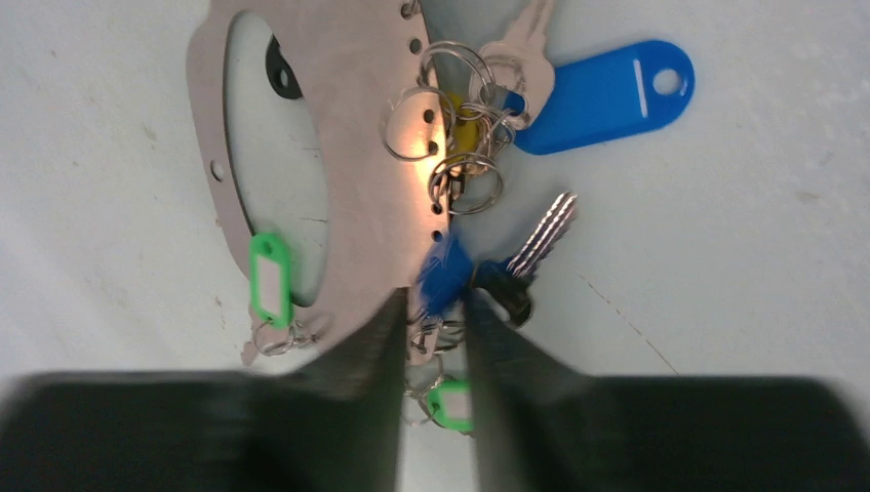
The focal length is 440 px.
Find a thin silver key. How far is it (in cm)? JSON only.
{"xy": [520, 67], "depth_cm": 12.1}
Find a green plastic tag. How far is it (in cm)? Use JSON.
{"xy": [270, 251], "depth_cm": 19.1}
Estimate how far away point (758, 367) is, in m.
0.124
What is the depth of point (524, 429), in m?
0.054
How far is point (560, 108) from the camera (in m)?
0.121
